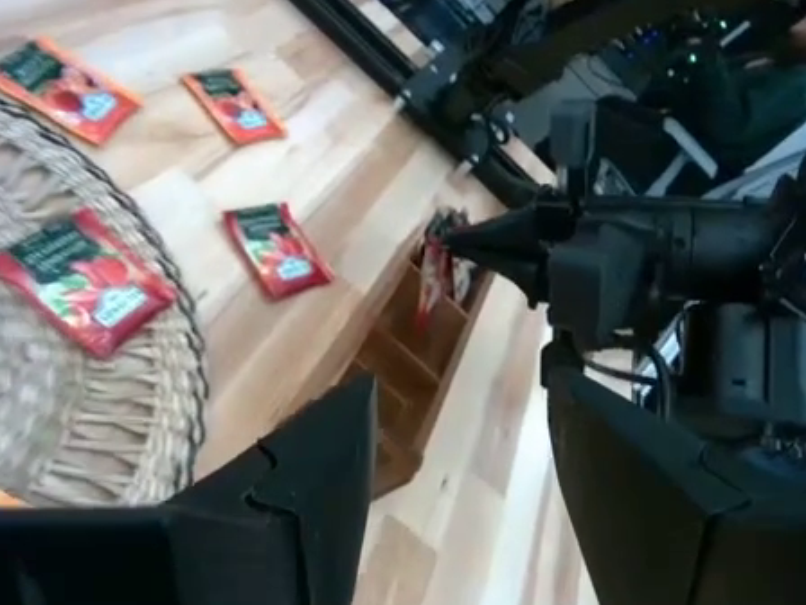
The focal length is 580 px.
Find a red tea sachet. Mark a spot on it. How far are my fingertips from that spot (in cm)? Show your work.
Where the fingertips would meet: at (467, 399), depth ≈ 11.0 cm
Red tea sachet: at (80, 276), depth ≈ 31.8 cm
Forward = object depth − fingertip depth = 31.8 − 11.0 = 20.8 cm
Right of the fingertips ≈ -19.3 cm
Down from the fingertips ≈ -3.1 cm
Distance = √(forward² + right² + down²) = √(20.8² + (-19.3)² + (-3.1)²) = 28.5 cm
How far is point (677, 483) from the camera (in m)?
0.064
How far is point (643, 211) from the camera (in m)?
0.342
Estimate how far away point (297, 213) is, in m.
0.478
